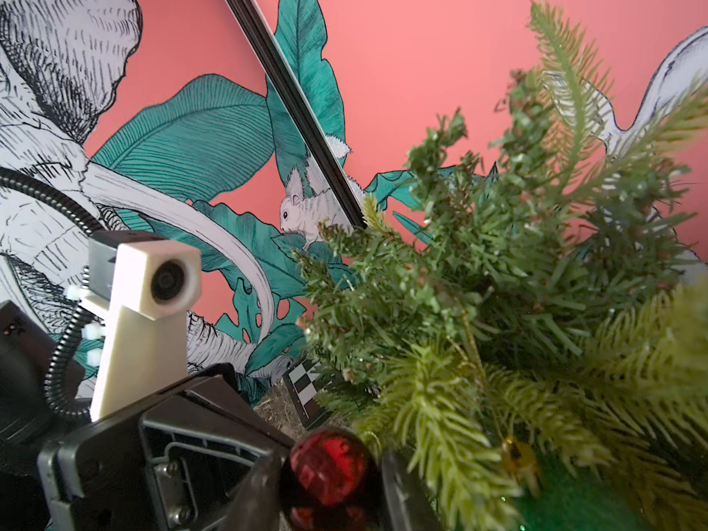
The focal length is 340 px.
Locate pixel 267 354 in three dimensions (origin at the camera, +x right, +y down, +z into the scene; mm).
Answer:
(-200, 192, 747)

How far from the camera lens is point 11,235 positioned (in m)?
0.455

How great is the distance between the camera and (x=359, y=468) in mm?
80

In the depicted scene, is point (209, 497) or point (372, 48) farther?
point (372, 48)

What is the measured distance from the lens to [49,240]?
0.484 meters

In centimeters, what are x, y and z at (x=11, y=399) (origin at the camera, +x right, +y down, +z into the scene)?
(-17.5, 6.4, 15.4)

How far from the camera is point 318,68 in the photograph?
63.8 centimetres

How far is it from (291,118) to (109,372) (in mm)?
680

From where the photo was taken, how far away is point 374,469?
0.083 m

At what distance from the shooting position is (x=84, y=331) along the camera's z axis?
5.94 inches

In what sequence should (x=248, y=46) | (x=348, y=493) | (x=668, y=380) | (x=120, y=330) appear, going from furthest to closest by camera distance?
(x=248, y=46)
(x=120, y=330)
(x=668, y=380)
(x=348, y=493)

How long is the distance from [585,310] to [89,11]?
0.714 m

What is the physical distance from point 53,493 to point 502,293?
0.609 ft

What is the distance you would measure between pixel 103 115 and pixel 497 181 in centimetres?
62.9

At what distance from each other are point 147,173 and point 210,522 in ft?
1.896

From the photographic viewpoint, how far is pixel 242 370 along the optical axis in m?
0.713

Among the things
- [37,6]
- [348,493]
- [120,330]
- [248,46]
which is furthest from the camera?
[248,46]

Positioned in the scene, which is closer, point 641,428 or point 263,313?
point 641,428

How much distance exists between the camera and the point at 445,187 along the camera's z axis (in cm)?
12.5

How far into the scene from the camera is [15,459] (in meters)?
0.151

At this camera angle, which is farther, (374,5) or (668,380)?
(374,5)

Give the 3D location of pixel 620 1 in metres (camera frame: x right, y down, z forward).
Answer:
(0.251, -0.234, 0.349)

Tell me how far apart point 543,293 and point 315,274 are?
0.337 ft
